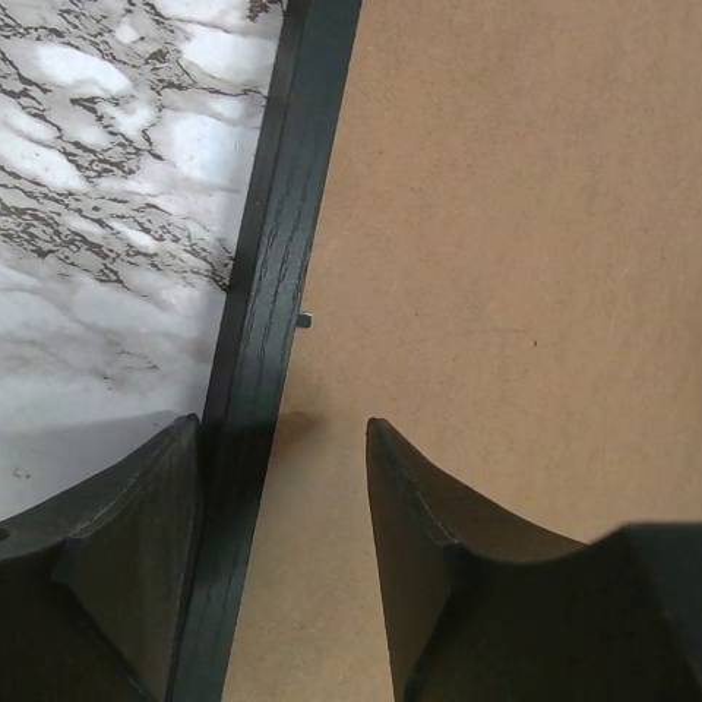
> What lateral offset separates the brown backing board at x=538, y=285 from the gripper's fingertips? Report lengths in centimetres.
right by 8.7
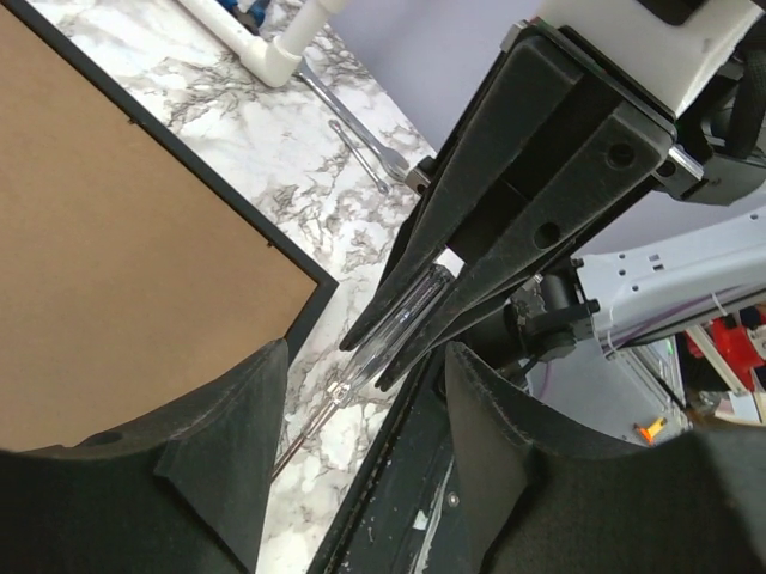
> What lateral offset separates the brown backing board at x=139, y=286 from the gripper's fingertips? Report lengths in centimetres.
left by 16.0
